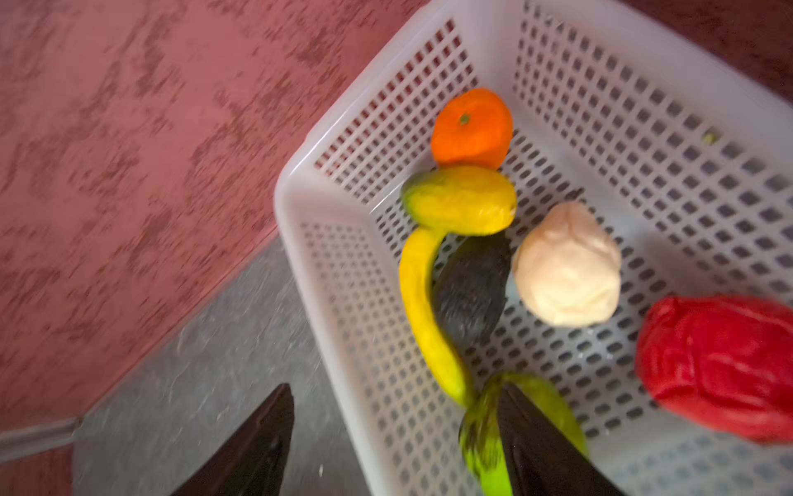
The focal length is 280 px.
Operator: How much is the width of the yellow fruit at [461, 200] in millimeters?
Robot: about 50 mm
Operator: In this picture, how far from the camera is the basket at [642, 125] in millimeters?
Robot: about 166 mm
